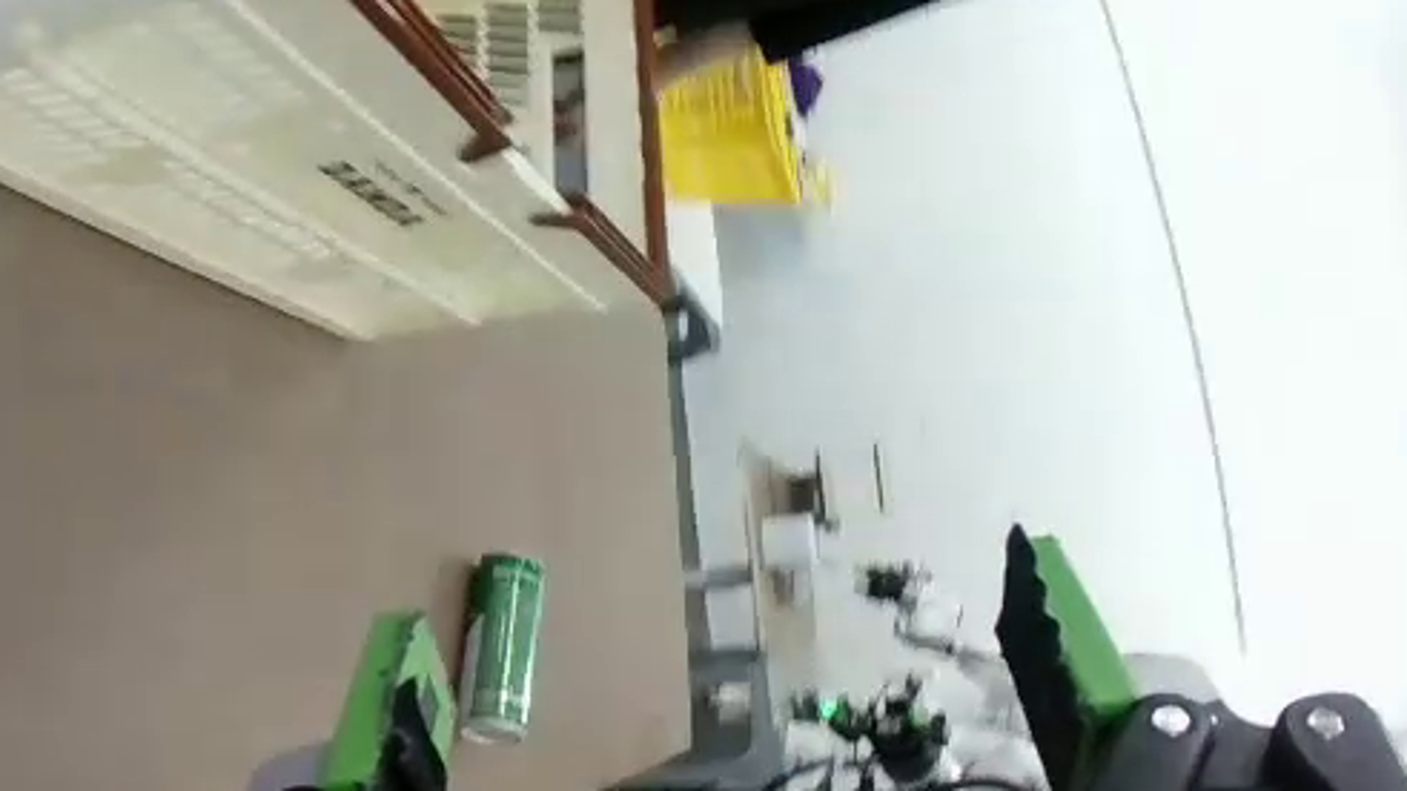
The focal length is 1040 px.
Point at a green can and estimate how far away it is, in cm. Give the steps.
Pixel: (508, 583)
Opposite edges: (493, 739), (509, 556)
Span in the image = √((509 - 493)² + (739 - 556)²) = 184 px
Actual span ≈ 13.4 cm
Depth = focal length · actual span / span in the image = 1040 · 13.4 / 184 = 75.7 cm
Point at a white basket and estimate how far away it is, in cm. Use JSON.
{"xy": [121, 32], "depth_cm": 27.5}
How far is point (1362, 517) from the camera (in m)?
3.961
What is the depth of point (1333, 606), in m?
3.929
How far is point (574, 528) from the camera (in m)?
0.981
